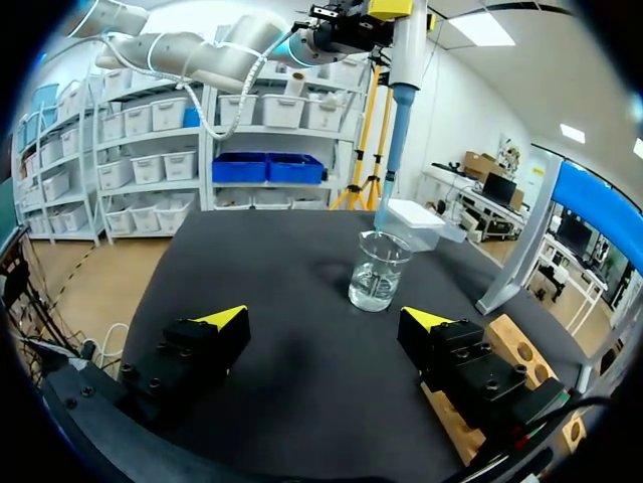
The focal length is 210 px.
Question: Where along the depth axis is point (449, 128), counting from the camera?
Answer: 231 cm

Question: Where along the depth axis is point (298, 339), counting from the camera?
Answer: 20 cm

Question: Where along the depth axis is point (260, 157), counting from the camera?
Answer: 183 cm

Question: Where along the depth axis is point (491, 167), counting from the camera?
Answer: 247 cm

